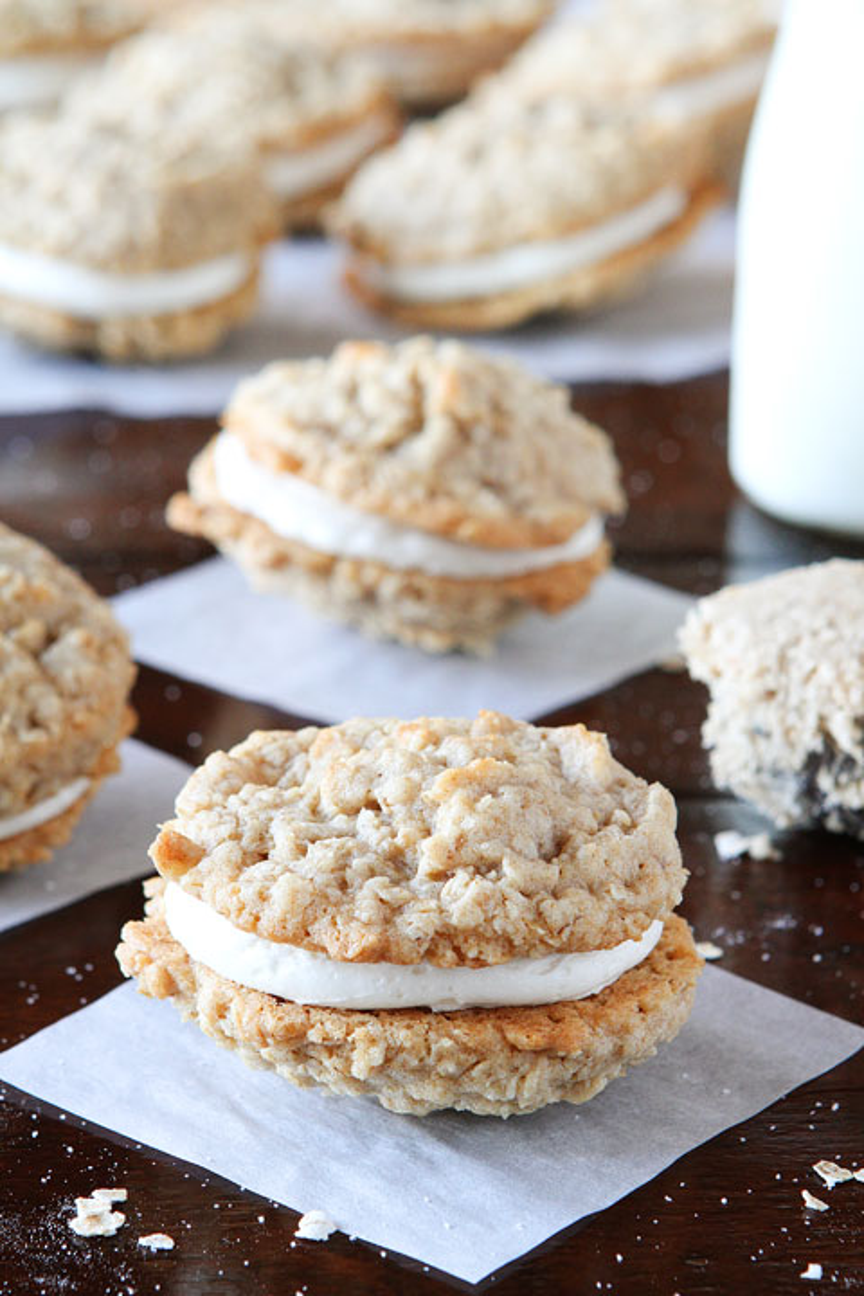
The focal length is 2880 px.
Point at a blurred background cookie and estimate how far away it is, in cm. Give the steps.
Position in the image: (407, 490)
Endpoints: (191, 468), (616, 512)
Span in pixels = sqrt((616 - 191)**2 + (512 - 468)**2) = 427 px
Physical span ~ 7.4 cm
Distance from the camera = focal length * physical span / span in pixels = 2880 * 7.4 / 427 = 49.9 cm
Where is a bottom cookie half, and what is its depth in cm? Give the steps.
Position in the image: (425, 1035)
Endpoints: (139, 987), (674, 1035)
Span in pixels = sqrt((674 - 139)**2 + (1035 - 987)**2) = 537 px
Physical span ~ 6.7 cm
Distance from the camera = focal length * physical span / span in pixels = 2880 * 6.7 / 537 = 35.9 cm
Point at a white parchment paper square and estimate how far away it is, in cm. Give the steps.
Position in the image: (389, 672)
Endpoints: (135, 639), (665, 656)
Span in pixels = sqrt((665 - 135)**2 + (656 - 639)**2) = 530 px
Physical span ~ 9.5 cm
Distance from the camera = focal length * physical span / span in pixels = 2880 * 9.5 / 530 = 51.6 cm
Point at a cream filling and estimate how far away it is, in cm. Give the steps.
Position in the image: (389, 976)
Endpoints: (173, 936), (645, 958)
Span in pixels = sqrt((645 - 173)**2 + (958 - 936)**2) = 473 px
Physical span ~ 5.9 cm
Distance from the camera = focal length * physical span / span in pixels = 2880 * 5.9 / 473 = 35.9 cm
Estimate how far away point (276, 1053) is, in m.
0.360
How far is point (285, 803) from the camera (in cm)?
37.9
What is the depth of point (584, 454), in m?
0.516
